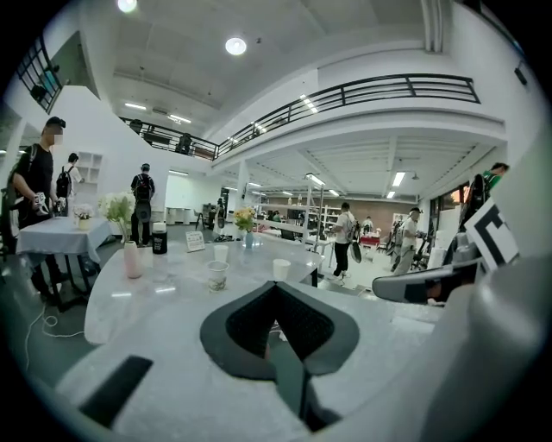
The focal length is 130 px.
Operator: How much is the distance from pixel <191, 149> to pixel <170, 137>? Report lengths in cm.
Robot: About 96 centimeters, straight-line.
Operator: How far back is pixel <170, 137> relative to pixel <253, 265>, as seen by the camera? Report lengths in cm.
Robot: The gap is 294 centimeters.
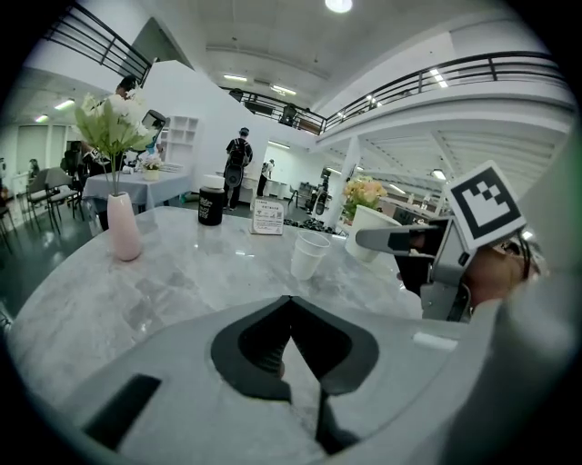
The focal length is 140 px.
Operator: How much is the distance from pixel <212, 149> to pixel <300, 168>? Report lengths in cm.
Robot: About 332 centimeters, straight-line.
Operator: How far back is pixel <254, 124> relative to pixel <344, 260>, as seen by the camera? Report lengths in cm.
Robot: The gap is 232 centimeters.
